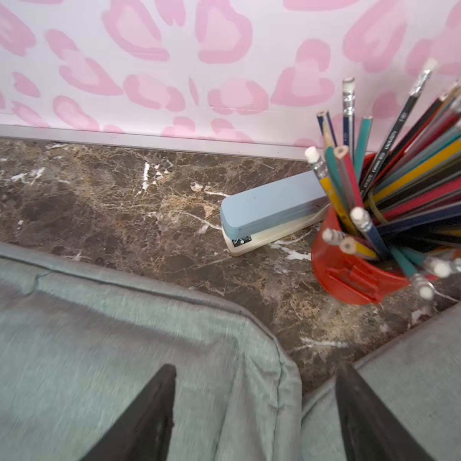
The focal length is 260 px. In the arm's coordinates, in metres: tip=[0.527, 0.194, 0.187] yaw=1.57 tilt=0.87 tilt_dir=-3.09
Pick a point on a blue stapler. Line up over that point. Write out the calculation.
Blue stapler: at (272, 211)
Spot straight below the gripper: (263, 365)
Error right in the picture ≈ 0.009 m
Error up in the picture ≈ 0.125 m
Picture right, in the arm's axes = (cos(yaw), sin(yaw)) = (cos(1.57), sin(1.57)) = (0.001, 1.000)
Picture up, in the arm's axes = (-sin(yaw), cos(yaw)) = (-1.000, 0.001)
Move = error right · picture right + error up · picture up = 0.009 · (0.001, 1.000) + 0.125 · (-1.000, 0.001) = (-0.125, 0.009) m
Goal = tip + move = (0.527, 0.194) + (-0.125, 0.009) = (0.402, 0.203) m
Length of the move = √((-0.125)² + 0.009²) = 0.125 m
Lined up already (within 0.02 m)? 0.125 ≥ 0.02, so no
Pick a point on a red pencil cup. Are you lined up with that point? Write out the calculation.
Red pencil cup: at (346, 275)
Spot straight below the gripper: (263, 365)
Error right in the picture ≈ 0.064 m
Error up in the picture ≈ 0.059 m
Picture right, in the arm's axes = (cos(yaw), sin(yaw)) = (cos(1.57), sin(1.57)) = (0.001, 1.000)
Picture up, in the arm's axes = (-sin(yaw), cos(yaw)) = (-1.000, 0.001)
Move = error right · picture right + error up · picture up = 0.064 · (0.001, 1.000) + 0.059 · (-1.000, 0.001) = (-0.059, 0.064) m
Goal = tip + move = (0.527, 0.194) + (-0.059, 0.064) = (0.468, 0.258) m
Length of the move = √((-0.059)² + 0.064²) = 0.087 m
Lined up (within 0.02 m)? 0.087 ≥ 0.02, so no
